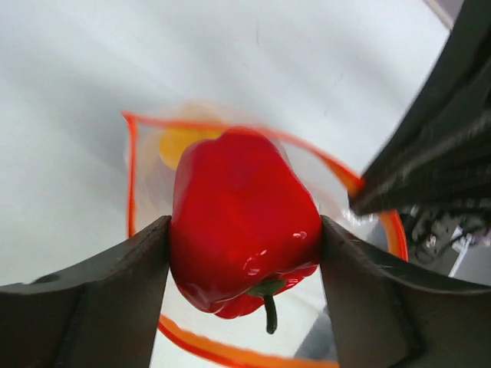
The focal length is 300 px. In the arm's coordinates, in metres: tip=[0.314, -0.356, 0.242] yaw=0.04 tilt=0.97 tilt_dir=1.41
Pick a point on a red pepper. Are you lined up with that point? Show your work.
Red pepper: pixel (246, 226)
Where the gripper would land if lowered straight down: (244, 222)
Gap right in the image ≈ -0.007 m
Gap up in the image ≈ 0.000 m
Image right, in the arm's axes = (cos(yaw), sin(yaw)) = (cos(0.04), sin(0.04)) = (0.999, 0.040)
Image up, in the arm's axes = (-sin(yaw), cos(yaw)) = (-0.040, 0.999)
Move = gap right · image right + gap up · image up = -0.007 · (0.999, 0.040) + 0.000 · (-0.040, 0.999) = (-0.007, 0.000) m
New position = tip + move = (0.314, -0.356) + (-0.007, 0.000) = (0.307, -0.356) m
Distance to move = √((-0.007)² + 0.000²) = 0.007 m
Lined up (within 0.02 m)? 0.007 < 0.02, so yes
